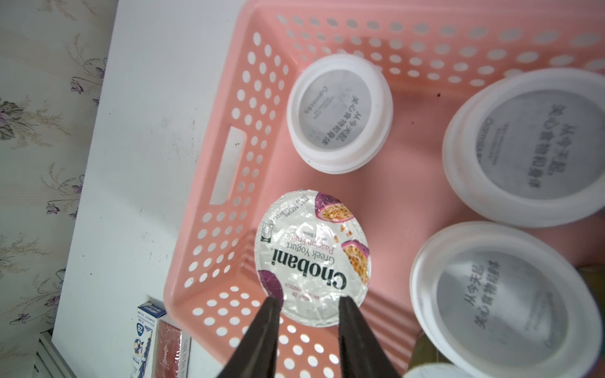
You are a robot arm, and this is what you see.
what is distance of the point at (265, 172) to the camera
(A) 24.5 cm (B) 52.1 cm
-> A
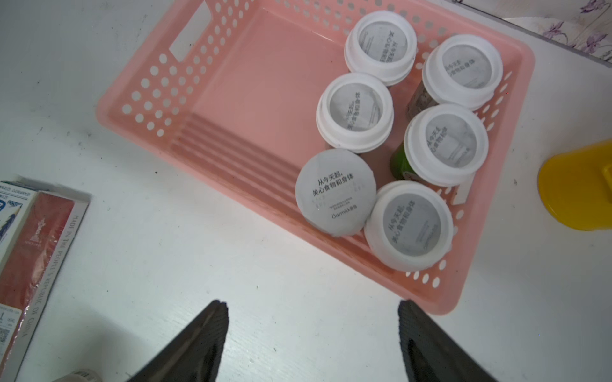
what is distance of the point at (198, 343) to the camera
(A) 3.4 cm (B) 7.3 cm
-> B
